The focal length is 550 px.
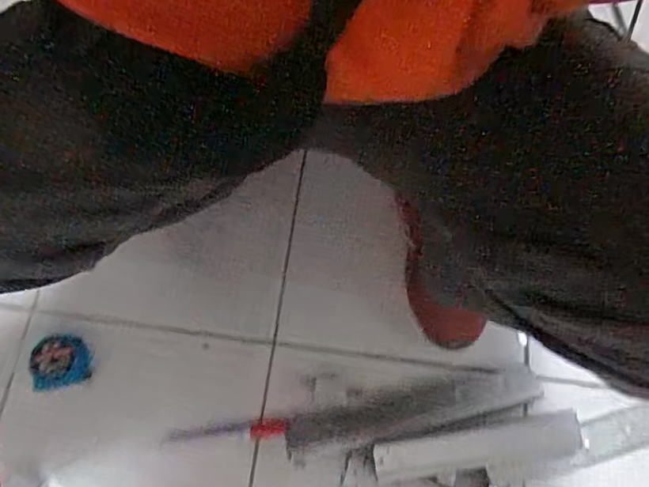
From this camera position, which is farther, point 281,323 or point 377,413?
point 281,323

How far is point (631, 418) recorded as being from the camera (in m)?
0.60

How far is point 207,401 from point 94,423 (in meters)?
0.13

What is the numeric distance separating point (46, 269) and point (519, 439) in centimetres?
50.5

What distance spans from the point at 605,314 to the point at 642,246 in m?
0.04

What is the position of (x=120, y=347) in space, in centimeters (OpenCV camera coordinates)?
(-24.0, 12.3, 64.9)

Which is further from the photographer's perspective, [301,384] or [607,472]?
[607,472]

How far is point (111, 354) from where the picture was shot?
25.40 inches

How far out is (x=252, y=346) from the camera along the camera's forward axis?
0.66 m

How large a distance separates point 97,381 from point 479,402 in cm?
43.6

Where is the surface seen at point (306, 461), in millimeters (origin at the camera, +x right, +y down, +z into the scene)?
(-19, 236, 596)

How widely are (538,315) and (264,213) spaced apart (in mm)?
414

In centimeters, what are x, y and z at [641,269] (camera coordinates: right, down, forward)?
(17.3, 1.4, 30.1)

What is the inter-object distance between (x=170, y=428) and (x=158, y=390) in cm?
4.5

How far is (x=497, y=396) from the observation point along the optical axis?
2.039 feet

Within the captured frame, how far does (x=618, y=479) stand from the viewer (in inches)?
27.66

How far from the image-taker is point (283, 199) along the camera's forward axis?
70.6 centimetres

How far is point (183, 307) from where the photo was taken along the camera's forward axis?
672mm

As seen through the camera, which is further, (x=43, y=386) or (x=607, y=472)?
(x=607, y=472)

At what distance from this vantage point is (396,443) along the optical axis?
0.58 meters

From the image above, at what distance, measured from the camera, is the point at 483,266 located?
397mm
